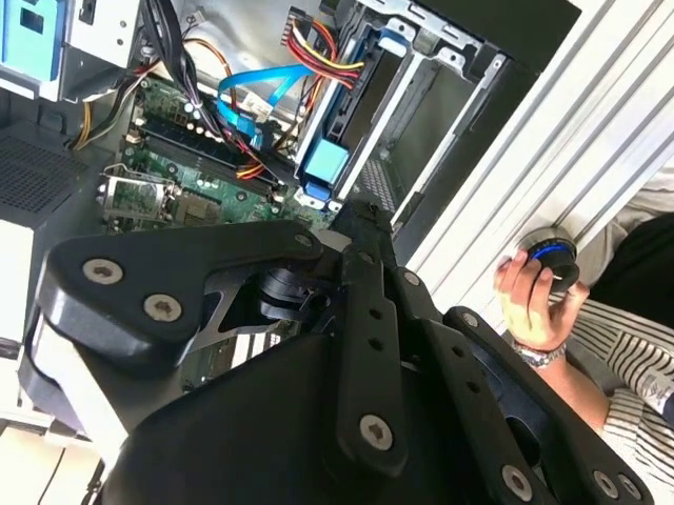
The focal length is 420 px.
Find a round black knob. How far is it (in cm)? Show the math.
Pixel: (551, 246)
Edge pixels: (536, 230), (574, 283)
Span in the image = sqrt((574 - 536)^2 + (283 - 230)^2) = 65 px
Actual span ≈ 7.5 cm
Depth = focal length * actual span / span in the image = 420 * 7.5 / 65 = 48.5 cm
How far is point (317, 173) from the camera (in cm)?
28.7
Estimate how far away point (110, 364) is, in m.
0.067
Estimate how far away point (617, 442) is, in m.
0.686
